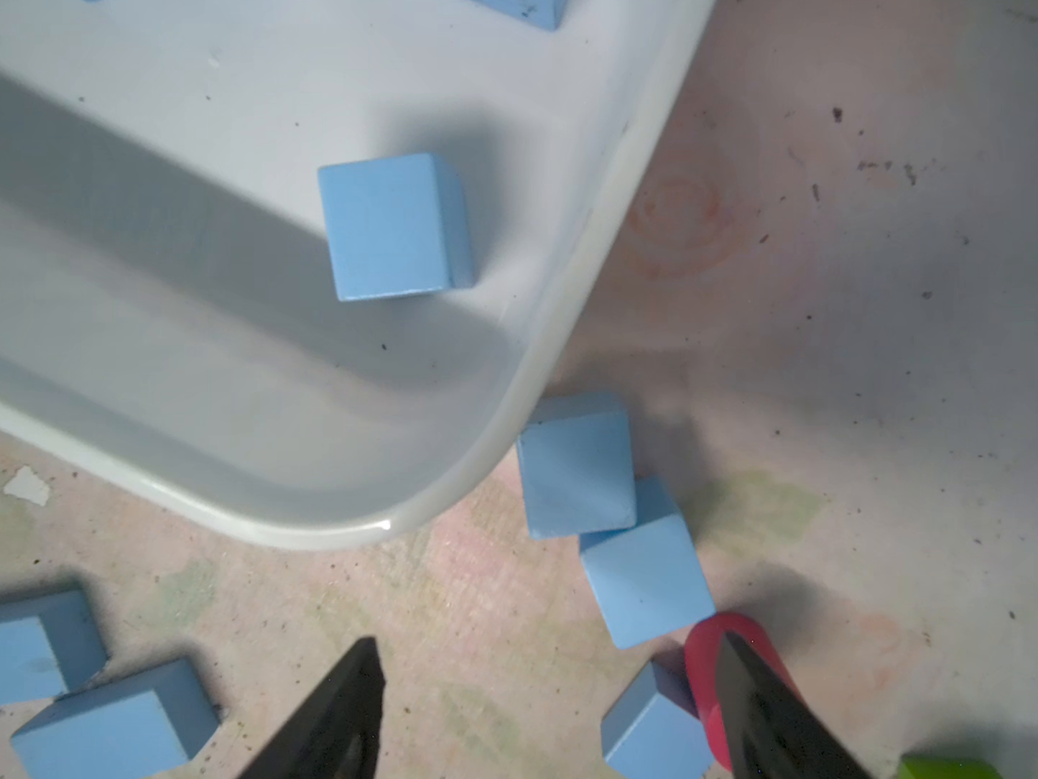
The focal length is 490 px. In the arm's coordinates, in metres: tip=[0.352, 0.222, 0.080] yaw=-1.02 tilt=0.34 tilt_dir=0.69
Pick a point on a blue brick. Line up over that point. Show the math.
Blue brick: at (641, 565)
Where the gripper would land: (549, 516)
Offset right in the image ~ 0.025 m
Offset up in the image ~ 0.000 m
Image right, in the arm's axes = (cos(yaw), sin(yaw)) = (cos(-1.02), sin(-1.02)) = (0.523, -0.852)
Image up, in the arm's axes = (-sin(yaw), cos(yaw)) = (0.852, 0.523)
Move = offset right * image right + offset up * image up = 0.025 * (0.523, -0.852) + 0.000 * (0.852, 0.523) = (0.013, -0.021) m
Goal = tip + move = (0.352, 0.222) + (0.013, -0.021) = (0.365, 0.201) m
Length of the move = sqrt(0.013**2 + (-0.021)**2) = 0.025 m
Lined up to begin with (within 0.02 m)? 0.025 >= 0.02, so no
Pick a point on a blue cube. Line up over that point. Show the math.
Blue cube: at (656, 750)
Where the gripper would land: (549, 516)
Offset right in the image ~ 0.034 m
Offset up in the image ~ -0.067 m
Image right, in the arm's axes = (cos(yaw), sin(yaw)) = (cos(-1.02), sin(-1.02)) = (0.523, -0.852)
Image up, in the arm's axes = (-sin(yaw), cos(yaw)) = (0.852, 0.523)
Move = offset right * image right + offset up * image up = 0.034 * (0.523, -0.852) + (-0.067) * (0.852, 0.523) = (-0.039, -0.064) m
Goal = tip + move = (0.352, 0.222) + (-0.039, -0.064) = (0.313, 0.158) m
Length of the move = sqrt((-0.039)**2 + (-0.064)**2) = 0.075 m
Lined up to begin with (within 0.02 m)? 0.075 >= 0.02, so no
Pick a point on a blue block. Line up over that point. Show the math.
Blue block: at (129, 729)
Where the gripper would land: (549, 516)
Offset right in the image ~ -0.144 m
Offset up in the image ~ -0.071 m
Image right, in the arm's axes = (cos(yaw), sin(yaw)) = (cos(-1.02), sin(-1.02)) = (0.523, -0.852)
Image up, in the arm's axes = (-sin(yaw), cos(yaw)) = (0.852, 0.523)
Move = offset right * image right + offset up * image up = -0.144 * (0.523, -0.852) + (-0.071) * (0.852, 0.523) = (-0.136, 0.086) m
Goal = tip + move = (0.352, 0.222) + (-0.136, 0.086) = (0.216, 0.308) m
Length of the move = sqrt((-0.136)**2 + 0.086**2) = 0.161 m
Lined up to begin with (within 0.02 m)? 0.161 >= 0.02, so no
